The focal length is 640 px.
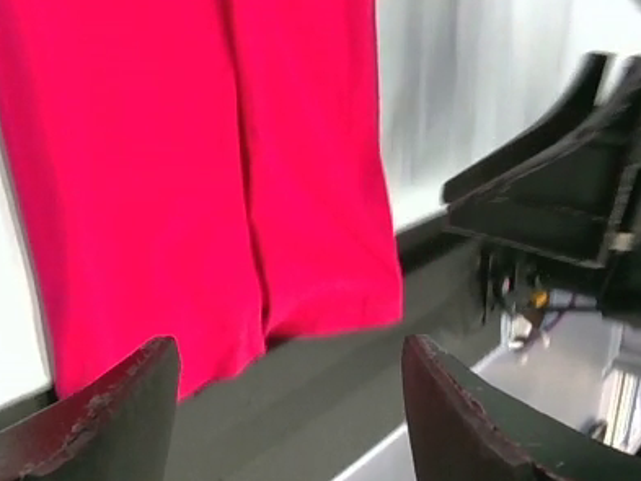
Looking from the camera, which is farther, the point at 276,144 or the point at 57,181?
the point at 276,144

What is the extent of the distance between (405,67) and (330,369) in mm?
189

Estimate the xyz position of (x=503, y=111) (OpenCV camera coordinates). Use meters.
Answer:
(0.138, -0.098, 0.491)

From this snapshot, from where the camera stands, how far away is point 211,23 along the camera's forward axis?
27.4cm

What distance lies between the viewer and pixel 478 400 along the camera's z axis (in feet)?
0.334

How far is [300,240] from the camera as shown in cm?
34.4

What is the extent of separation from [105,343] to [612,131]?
259 millimetres

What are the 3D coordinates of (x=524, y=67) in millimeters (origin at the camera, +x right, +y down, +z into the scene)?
(156, -133, 501)

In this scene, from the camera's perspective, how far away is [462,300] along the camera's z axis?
0.502 m

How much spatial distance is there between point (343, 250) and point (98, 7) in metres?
0.188

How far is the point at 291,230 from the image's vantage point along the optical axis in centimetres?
33.7

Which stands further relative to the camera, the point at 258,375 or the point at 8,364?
the point at 258,375

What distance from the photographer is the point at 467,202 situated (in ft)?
1.162

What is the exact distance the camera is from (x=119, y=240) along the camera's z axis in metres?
0.261

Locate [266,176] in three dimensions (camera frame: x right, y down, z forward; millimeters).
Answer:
(-27, -32, 316)

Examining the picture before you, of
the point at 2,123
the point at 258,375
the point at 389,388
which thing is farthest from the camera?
the point at 389,388

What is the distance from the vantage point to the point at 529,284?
1.826 ft

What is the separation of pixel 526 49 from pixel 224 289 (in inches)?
12.75

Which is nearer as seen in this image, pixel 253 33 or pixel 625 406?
pixel 253 33

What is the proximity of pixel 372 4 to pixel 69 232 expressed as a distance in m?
0.207

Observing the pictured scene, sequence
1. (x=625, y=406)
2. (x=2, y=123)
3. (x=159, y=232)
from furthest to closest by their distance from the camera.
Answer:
(x=625, y=406), (x=159, y=232), (x=2, y=123)

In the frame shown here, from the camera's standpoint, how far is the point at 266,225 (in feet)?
1.061

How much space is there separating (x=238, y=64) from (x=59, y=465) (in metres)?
0.240
